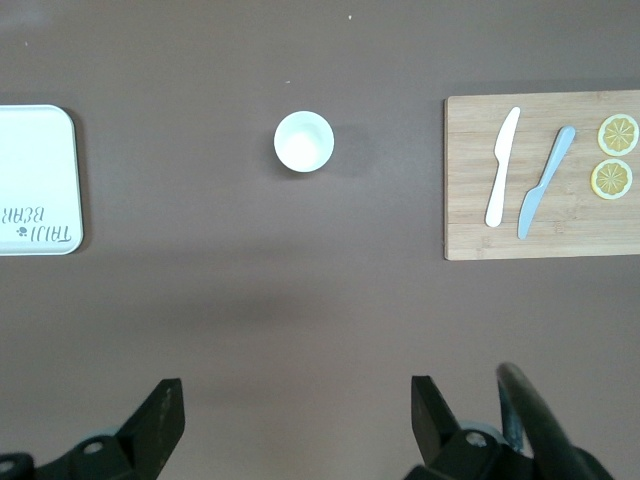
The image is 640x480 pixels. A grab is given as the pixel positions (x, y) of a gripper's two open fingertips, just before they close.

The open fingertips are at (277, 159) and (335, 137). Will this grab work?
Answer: Yes

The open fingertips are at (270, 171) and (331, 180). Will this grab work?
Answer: No

